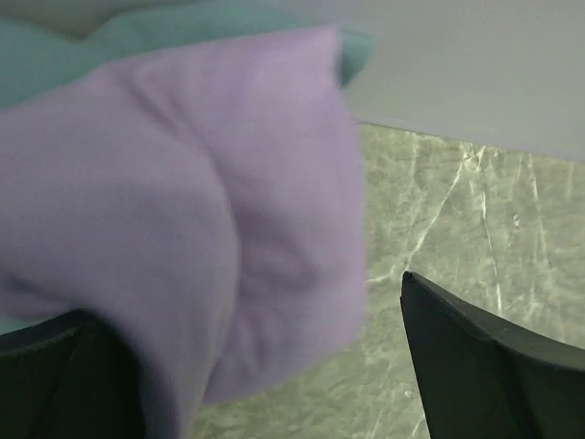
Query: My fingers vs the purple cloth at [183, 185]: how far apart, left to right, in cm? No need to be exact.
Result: left 5
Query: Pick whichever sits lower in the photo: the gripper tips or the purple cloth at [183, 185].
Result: the gripper tips
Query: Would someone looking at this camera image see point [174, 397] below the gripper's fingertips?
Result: yes
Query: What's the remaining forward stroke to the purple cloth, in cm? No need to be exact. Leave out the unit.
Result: 5
